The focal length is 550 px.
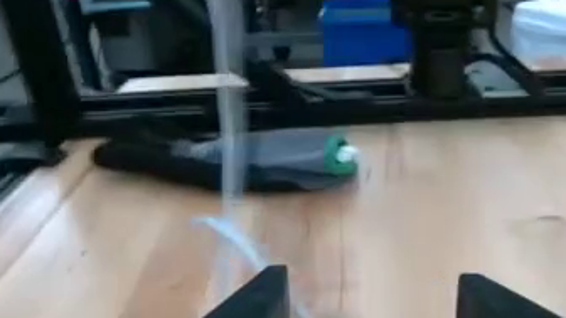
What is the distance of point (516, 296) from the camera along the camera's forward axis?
8.8 cm

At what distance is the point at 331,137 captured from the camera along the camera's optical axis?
401 mm

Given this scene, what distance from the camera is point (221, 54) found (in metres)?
0.489

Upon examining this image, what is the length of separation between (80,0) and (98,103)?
1.877 m

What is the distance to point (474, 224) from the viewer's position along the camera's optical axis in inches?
13.41

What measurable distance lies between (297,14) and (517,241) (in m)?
2.869

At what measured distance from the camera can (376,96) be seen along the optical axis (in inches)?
21.24

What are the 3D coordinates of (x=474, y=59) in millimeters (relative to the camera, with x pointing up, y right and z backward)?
(89, 173, -486)

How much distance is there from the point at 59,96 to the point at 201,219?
22.7 centimetres

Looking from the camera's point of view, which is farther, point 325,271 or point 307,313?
point 325,271

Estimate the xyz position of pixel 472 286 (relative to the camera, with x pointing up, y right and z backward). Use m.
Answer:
(-0.023, 0.034, -0.095)

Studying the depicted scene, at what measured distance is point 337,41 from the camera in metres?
1.884

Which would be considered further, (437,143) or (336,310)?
(437,143)

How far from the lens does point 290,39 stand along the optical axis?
2789mm

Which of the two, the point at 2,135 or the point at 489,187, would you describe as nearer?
the point at 489,187

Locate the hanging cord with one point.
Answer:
[231, 165]

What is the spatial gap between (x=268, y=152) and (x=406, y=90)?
7.18 inches

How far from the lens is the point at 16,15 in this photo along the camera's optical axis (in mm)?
487
